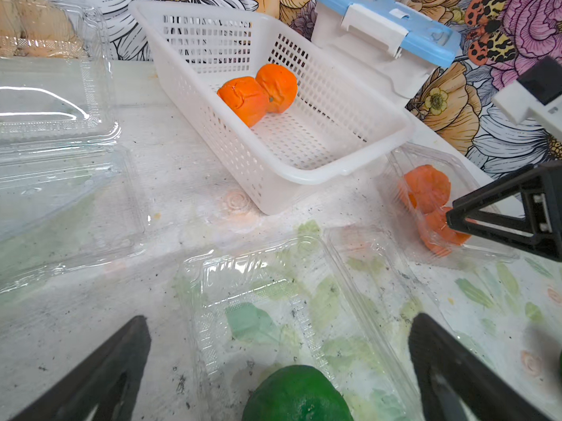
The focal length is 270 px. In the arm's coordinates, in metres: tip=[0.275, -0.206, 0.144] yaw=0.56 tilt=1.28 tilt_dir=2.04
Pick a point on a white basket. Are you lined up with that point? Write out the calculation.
White basket: at (340, 126)
Going straight down, the gripper lands at: (224, 399)
Offset right in the image ~ 0.136 m
Offset up in the image ~ 0.348 m
Image right, in the arm's axes = (cos(yaw), sin(yaw)) = (cos(0.56), sin(0.56)) = (0.847, 0.531)
Image up, in the arm's axes = (-sin(yaw), cos(yaw)) = (-0.531, 0.847)
Move = offset right * image right + offset up * image up = 0.136 * (0.847, 0.531) + 0.348 * (-0.531, 0.847) = (-0.070, 0.367) m
New position = tip + move = (0.275, -0.206) + (-0.070, 0.367) = (0.205, 0.161) m
Length of the move = sqrt((-0.070)**2 + 0.367**2) = 0.374 m
Lined up (within 0.02 m)? 0.374 >= 0.02, so no
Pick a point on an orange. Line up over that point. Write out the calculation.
Orange: at (277, 78)
Going straight down, the gripper lands at: (224, 399)
Offset right in the image ~ 0.015 m
Offset up in the image ~ 0.370 m
Image right, in the arm's axes = (cos(yaw), sin(yaw)) = (cos(0.56), sin(0.56)) = (0.847, 0.531)
Image up, in the arm's axes = (-sin(yaw), cos(yaw)) = (-0.531, 0.847)
Move = offset right * image right + offset up * image up = 0.015 * (0.847, 0.531) + 0.370 * (-0.531, 0.847) = (-0.184, 0.321) m
New position = tip + move = (0.275, -0.206) + (-0.184, 0.321) = (0.091, 0.115) m
Length of the move = sqrt((-0.184)**2 + 0.321**2) = 0.370 m
Lined up to begin with (within 0.02 m)? 0.370 >= 0.02, so no
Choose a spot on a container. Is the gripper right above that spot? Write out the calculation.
Container: at (382, 41)
Going straight down, the gripper lands at: (224, 399)
Offset right in the image ~ 0.153 m
Offset up in the image ~ 0.391 m
Image right, in the arm's axes = (cos(yaw), sin(yaw)) = (cos(0.56), sin(0.56)) = (0.847, 0.531)
Image up, in the arm's axes = (-sin(yaw), cos(yaw)) = (-0.531, 0.847)
Move = offset right * image right + offset up * image up = 0.153 * (0.847, 0.531) + 0.391 * (-0.531, 0.847) = (-0.078, 0.412) m
New position = tip + move = (0.275, -0.206) + (-0.078, 0.412) = (0.197, 0.206) m
Length of the move = sqrt((-0.078)**2 + 0.412**2) = 0.419 m
Lined up (within 0.02 m)? 0.419 >= 0.02, so no
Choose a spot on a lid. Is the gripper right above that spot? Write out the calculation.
Lid: at (432, 41)
Going straight down, the gripper lands at: (224, 399)
Offset right in the image ~ 0.215 m
Offset up in the image ~ 0.375 m
Image right, in the arm's axes = (cos(yaw), sin(yaw)) = (cos(0.56), sin(0.56)) = (0.847, 0.531)
Image up, in the arm's axes = (-sin(yaw), cos(yaw)) = (-0.531, 0.847)
Move = offset right * image right + offset up * image up = 0.215 * (0.847, 0.531) + 0.375 * (-0.531, 0.847) = (-0.017, 0.432) m
New position = tip + move = (0.275, -0.206) + (-0.017, 0.432) = (0.258, 0.226) m
Length of the move = sqrt((-0.017)**2 + 0.432**2) = 0.432 m
Lined up (within 0.02 m)? 0.432 >= 0.02, so no
